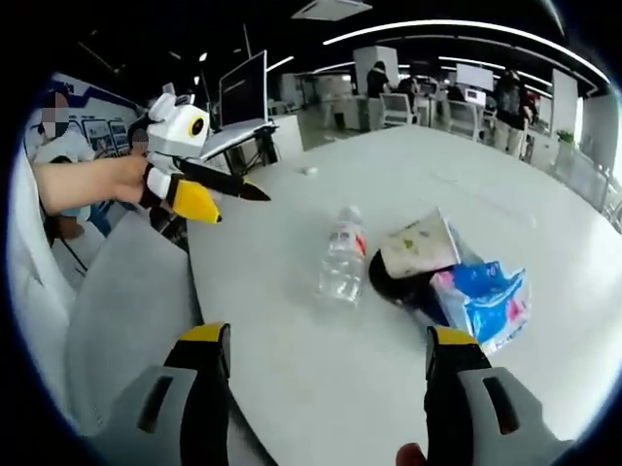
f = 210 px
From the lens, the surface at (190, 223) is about 451 millimetres away.
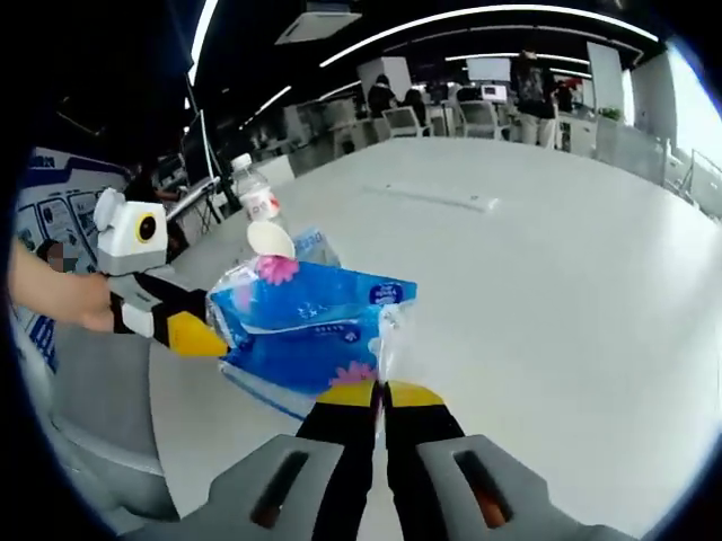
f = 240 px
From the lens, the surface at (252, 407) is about 177 millimetres away.
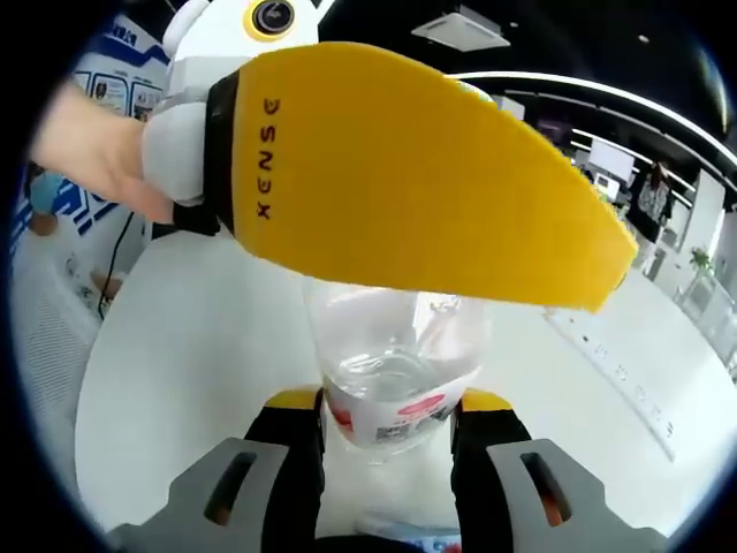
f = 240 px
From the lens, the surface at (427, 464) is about 123 millimetres away.
